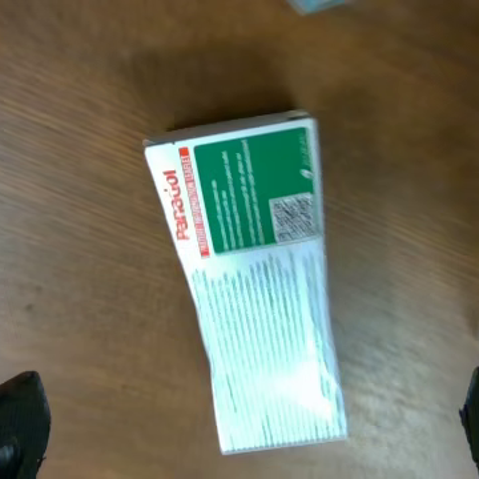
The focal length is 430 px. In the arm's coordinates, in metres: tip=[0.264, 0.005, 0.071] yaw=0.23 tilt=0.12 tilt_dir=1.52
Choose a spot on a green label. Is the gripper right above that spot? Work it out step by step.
Green label: pixel (254, 168)
Where the gripper would land: (253, 294)
Error right in the image ~ 0.000 m
Error up in the image ~ 0.040 m
Image right, in the arm's axes = (cos(yaw), sin(yaw)) = (cos(0.23), sin(0.23)) = (0.974, 0.228)
Image up, in the arm's axes = (-sin(yaw), cos(yaw)) = (-0.228, 0.974)
Move = error right * image right + error up * image up = 0.000 * (0.974, 0.228) + 0.040 * (-0.228, 0.974) = (-0.009, 0.039) m
Goal = tip + move = (0.264, 0.005) + (-0.009, 0.039) = (0.255, 0.044) m
Length of the move = sqrt((-0.009)**2 + 0.039**2) = 0.040 m
Lined up (within 0.02 m)? 0.040 >= 0.02, so no
